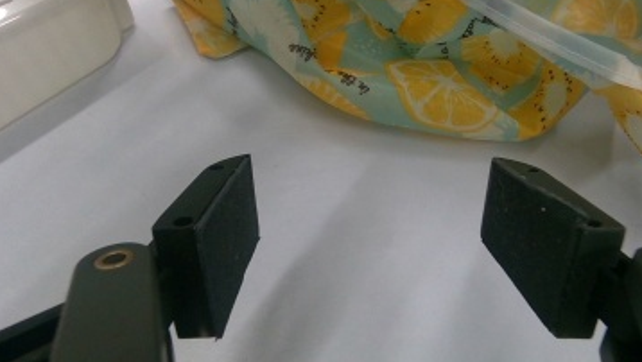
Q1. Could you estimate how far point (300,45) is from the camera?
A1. Somewhere near 15.3 cm.

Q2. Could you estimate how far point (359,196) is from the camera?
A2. Somewhere near 16.1 cm.

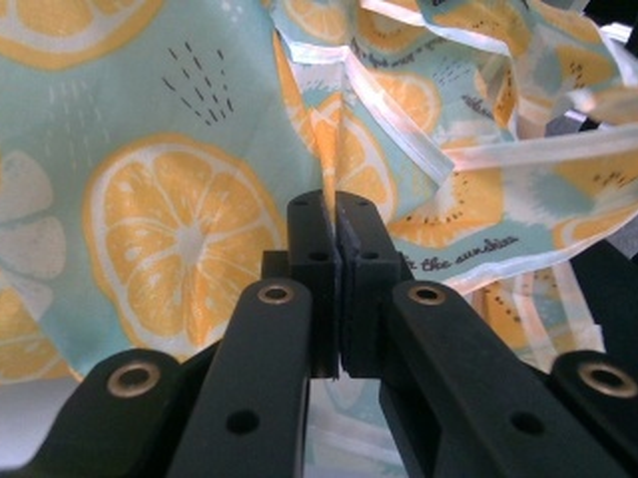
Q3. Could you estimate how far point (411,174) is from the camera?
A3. Somewhere near 17.2 cm.

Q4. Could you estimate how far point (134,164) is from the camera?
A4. Somewhere near 12.3 cm.

